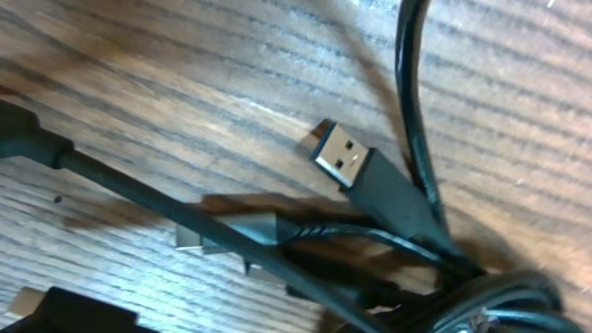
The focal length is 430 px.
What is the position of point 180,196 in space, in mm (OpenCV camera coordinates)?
(-32, 8, 116)

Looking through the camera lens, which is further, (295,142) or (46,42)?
(295,142)

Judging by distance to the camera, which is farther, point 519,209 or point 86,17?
point 519,209

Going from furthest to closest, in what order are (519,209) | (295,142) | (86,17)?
(519,209) > (295,142) > (86,17)

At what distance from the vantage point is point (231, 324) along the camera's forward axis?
13.5cm

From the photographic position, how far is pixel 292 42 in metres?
0.108

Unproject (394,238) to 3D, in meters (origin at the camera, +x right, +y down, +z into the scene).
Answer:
(0.029, 0.021, 0.128)

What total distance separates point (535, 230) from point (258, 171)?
95 mm

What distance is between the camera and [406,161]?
126 millimetres

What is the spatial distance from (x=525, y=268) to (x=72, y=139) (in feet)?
0.486

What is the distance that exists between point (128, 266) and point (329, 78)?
77mm

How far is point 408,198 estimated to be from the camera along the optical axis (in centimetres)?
12.5

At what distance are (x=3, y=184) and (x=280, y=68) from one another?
0.254 ft

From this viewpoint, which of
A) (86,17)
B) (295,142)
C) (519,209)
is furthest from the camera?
(519,209)

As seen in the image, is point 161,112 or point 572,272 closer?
point 161,112

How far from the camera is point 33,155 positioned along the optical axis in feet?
0.307

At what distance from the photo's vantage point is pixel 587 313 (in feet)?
0.542

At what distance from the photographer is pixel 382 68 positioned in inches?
4.53

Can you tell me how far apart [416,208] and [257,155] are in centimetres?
4.9

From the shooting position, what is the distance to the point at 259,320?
13.6 cm

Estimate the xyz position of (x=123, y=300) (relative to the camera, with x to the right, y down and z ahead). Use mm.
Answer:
(-52, 40, 124)

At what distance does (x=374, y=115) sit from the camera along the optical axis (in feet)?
0.391

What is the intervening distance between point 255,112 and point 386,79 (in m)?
0.036
